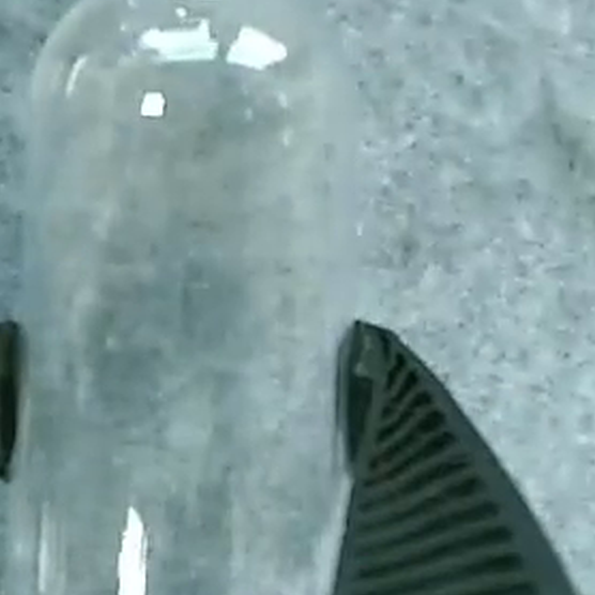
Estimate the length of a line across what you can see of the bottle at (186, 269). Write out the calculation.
Real size ~ 4.6 cm
Edge pixels: (26, 260), (349, 280)
Size in the image = sqrt((349 - 26)**2 + (280 - 260)**2) = 324 px
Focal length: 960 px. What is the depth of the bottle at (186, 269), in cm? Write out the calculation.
Depth = focal length * real size / size in the image = 960 * 4.6 / 324 = 13.6 cm
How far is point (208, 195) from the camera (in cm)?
13.2
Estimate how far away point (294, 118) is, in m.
0.14
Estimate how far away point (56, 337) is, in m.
0.13
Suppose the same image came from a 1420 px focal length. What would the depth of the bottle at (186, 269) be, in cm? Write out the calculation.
Depth = focal length * real size / size in the image = 1420 * 4.6 / 324 = 20.2 cm
